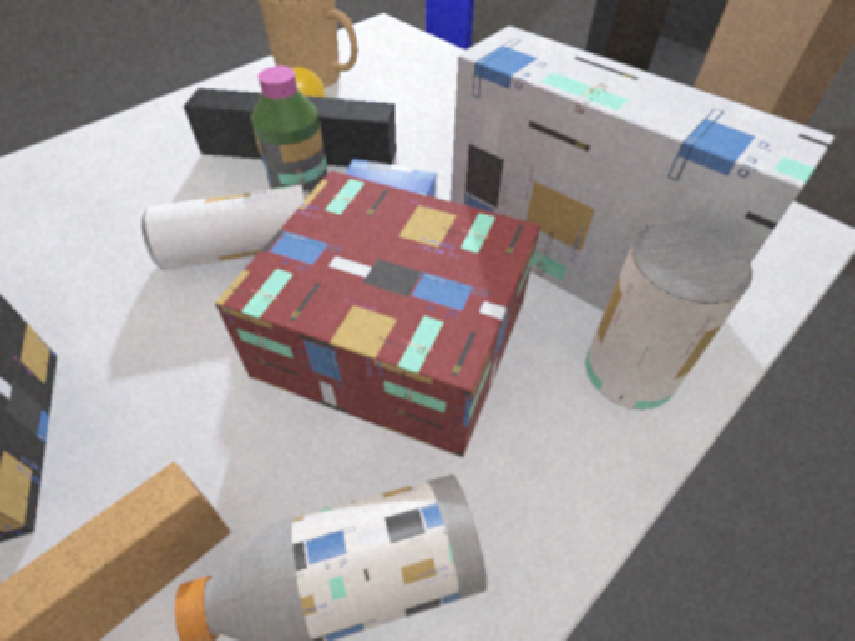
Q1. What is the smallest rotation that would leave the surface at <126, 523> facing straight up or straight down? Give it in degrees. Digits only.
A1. 0

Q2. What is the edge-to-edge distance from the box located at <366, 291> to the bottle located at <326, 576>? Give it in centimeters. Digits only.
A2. 2.9

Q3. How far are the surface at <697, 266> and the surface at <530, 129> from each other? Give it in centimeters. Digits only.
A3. 15.0

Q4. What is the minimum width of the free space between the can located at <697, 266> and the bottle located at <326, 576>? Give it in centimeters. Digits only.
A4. 13.4

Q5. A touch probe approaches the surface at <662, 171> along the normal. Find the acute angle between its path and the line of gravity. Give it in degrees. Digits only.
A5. 90

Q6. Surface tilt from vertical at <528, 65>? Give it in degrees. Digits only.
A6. 90

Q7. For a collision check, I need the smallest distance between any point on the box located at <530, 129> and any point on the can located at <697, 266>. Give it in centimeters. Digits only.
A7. 0.7

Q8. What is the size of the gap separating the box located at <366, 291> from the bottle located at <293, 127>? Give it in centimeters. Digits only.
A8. 7.0

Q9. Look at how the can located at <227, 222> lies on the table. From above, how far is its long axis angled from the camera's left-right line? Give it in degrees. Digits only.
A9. 15

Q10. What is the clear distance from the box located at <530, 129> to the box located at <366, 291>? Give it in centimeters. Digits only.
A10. 3.3

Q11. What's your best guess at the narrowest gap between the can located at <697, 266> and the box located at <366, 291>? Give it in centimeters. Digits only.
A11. 5.8

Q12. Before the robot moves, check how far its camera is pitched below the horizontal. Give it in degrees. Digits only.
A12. 51

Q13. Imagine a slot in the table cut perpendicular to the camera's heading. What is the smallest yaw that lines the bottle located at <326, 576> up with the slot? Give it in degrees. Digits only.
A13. 16

